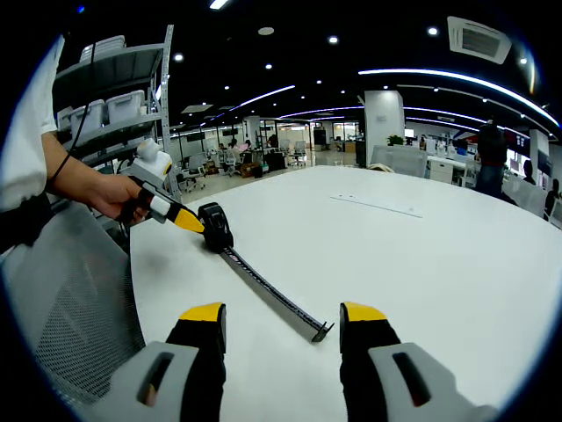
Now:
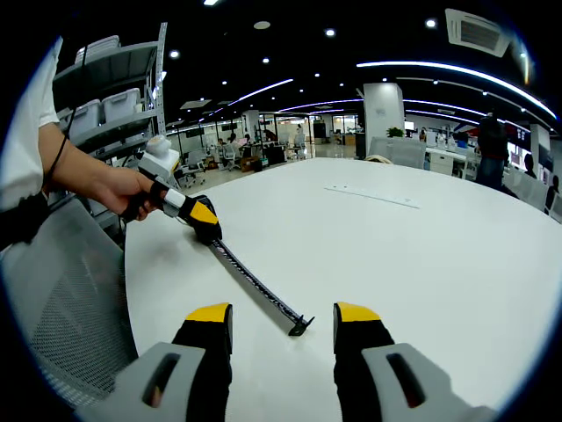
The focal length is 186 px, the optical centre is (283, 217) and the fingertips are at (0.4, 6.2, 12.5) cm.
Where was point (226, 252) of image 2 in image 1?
[239, 261]
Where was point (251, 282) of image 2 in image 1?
[268, 290]
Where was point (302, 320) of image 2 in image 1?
[324, 327]
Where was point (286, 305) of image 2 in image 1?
[306, 312]
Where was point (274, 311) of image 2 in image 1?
[292, 318]
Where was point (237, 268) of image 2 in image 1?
[252, 277]
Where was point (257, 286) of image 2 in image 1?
[274, 294]
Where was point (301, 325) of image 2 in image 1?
[323, 332]
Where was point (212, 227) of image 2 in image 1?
[215, 235]
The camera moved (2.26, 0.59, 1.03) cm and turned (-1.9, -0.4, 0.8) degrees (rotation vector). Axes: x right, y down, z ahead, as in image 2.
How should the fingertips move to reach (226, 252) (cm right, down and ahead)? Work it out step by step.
Same point in image 1: (239, 261)
Lens distortion: too large to triangulate
Depth by eye ≈ 29.5 cm
Right of the camera ≈ -9.5 cm
Down from the camera ≈ 5.9 cm
From the fingertips = (right, down, depth) - fingertips = (-9.5, 5.9, 29.5) - (0.4, 6.2, 12.5) = (-9.9, -0.3, 17.0) cm
Would closing now pinch that exact spot? no
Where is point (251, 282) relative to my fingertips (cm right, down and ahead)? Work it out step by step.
Same point in image 1: (268, 290)
Lens distortion: small
Corrected for the turn = (268, 290) rotated by (1.9, 0.4, -0.8) degrees = (270, 283)
Shift in x = 270 - 251 = 19 px
Pixels from centre = 270 - 283 = -13 px
Depth = (focal length * move right - pixels from centre * move ahead) / shift = (186 * 2.26 - (-13) * 1.03) / 19 = (420.36 - (-13.39)) / 19 = 433.75 / 19 = 22.8 cm
Right of the camera ≈ -4.1 cm
Down from the camera ≈ 8.4 cm
From the fingertips = (right, down, depth) - fingertips = (-4.1, 8.4, 22.8) - (0.4, 6.2, 12.5) = (-4.5, 2.2, 10.3) cm
Would closing now pinch that exact spot? no
